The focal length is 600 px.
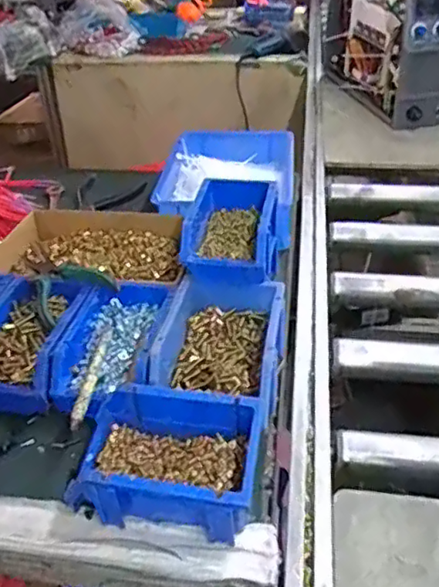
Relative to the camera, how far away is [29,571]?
0.539 m

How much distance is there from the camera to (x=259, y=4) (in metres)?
2.078

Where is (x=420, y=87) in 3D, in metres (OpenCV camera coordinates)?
(0.427, -0.435, 1.249)

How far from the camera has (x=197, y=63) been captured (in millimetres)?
1699

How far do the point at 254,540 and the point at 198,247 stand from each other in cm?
34.9

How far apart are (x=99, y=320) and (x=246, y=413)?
0.228 metres

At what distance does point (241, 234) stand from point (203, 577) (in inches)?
15.88

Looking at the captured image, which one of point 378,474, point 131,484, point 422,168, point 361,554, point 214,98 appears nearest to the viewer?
point 131,484

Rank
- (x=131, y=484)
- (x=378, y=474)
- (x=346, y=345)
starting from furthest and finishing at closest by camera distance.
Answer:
(x=346, y=345), (x=378, y=474), (x=131, y=484)

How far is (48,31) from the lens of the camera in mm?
1891

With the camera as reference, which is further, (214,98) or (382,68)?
(214,98)

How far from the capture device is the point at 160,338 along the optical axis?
0.622 metres

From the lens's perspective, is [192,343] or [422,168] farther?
[422,168]

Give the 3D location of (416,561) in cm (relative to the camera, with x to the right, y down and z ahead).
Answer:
(16.9, 22.8, 55.1)

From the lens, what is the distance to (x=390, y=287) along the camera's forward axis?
89.6 cm

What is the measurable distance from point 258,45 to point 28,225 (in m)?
1.198

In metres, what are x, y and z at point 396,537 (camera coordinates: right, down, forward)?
(0.157, 0.215, 0.567)

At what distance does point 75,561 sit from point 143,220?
0.484 metres

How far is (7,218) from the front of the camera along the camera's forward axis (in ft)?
3.209

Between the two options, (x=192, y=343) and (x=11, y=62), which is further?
(x=11, y=62)

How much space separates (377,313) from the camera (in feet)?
3.902

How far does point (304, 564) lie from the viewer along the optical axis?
55.1cm

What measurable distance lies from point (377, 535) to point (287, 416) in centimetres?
14.5
